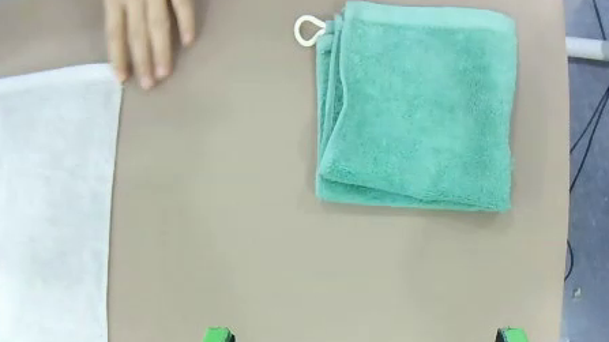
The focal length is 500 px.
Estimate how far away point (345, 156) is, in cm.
41.9
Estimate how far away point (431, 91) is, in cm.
41.7
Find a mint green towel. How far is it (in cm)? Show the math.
Location: (416, 79)
Edges: (318, 101), (509, 110)
Span in pixels = √((509 − 318)² + (110 − 101)²) = 191 px
Real span ≈ 17.1 cm
Depth = focal length × real span ÷ span in pixels = 500 × 17.1 ÷ 191 = 44.8 cm
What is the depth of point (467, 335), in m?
0.434
